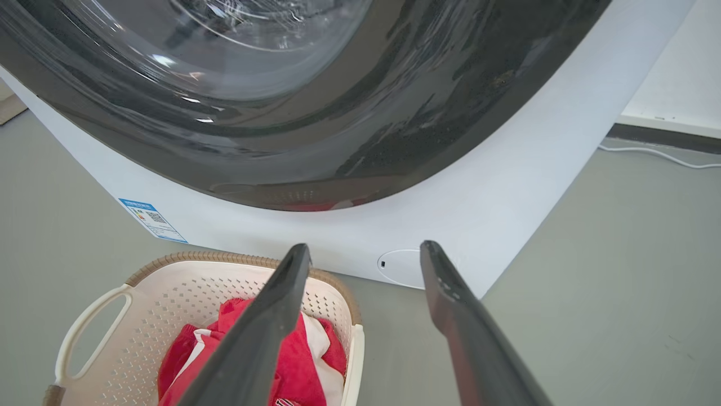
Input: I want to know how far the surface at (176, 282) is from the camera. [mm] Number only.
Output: 329
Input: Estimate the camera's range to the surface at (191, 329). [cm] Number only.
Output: 35.8
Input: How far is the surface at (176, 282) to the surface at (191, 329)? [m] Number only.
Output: 0.077
